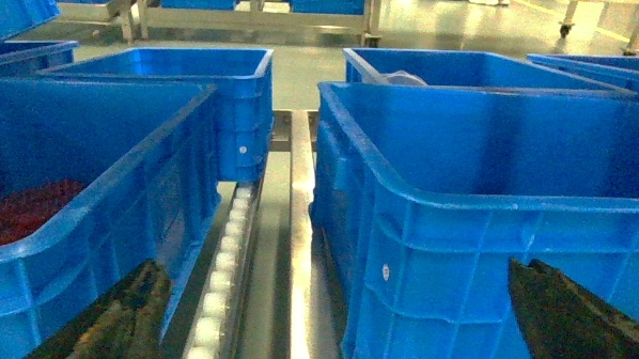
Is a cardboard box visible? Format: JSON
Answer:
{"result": false}
